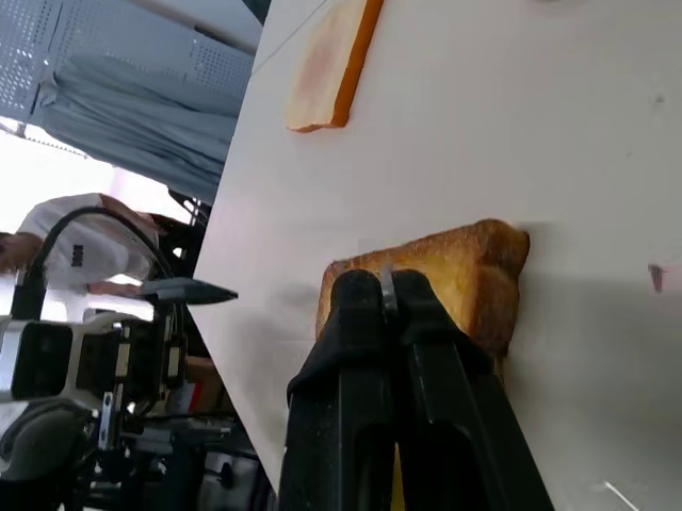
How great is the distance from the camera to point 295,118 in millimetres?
363

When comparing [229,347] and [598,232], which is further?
[229,347]

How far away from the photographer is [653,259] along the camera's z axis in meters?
0.11

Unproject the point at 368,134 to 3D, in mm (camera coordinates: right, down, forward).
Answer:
(20, -76, 264)

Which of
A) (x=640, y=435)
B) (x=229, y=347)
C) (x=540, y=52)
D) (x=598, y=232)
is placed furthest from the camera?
(x=229, y=347)

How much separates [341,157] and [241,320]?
0.19 metres

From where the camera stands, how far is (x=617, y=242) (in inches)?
4.56

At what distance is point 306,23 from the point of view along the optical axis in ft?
1.47

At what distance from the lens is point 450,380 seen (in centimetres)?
6.1

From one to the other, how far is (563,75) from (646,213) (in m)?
0.06

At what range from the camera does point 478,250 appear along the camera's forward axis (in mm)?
137

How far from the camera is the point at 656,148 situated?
113mm

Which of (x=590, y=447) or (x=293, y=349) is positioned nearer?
(x=590, y=447)

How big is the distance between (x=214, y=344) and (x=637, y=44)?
42.2cm

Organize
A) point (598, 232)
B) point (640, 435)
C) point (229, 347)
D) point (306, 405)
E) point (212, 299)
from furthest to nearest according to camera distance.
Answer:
point (229, 347) > point (212, 299) > point (598, 232) > point (640, 435) > point (306, 405)

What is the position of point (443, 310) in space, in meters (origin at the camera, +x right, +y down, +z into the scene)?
(0.019, 0.010, 0.075)

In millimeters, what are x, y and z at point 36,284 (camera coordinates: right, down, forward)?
(-177, 17, 245)

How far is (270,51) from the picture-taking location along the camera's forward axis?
58.7cm

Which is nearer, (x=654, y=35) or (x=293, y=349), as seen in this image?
(x=654, y=35)

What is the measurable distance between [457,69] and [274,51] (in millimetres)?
426

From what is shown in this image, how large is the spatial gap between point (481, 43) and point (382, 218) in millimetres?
94

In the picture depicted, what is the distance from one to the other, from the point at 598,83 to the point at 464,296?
8.1 cm

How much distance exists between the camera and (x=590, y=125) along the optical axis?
132mm
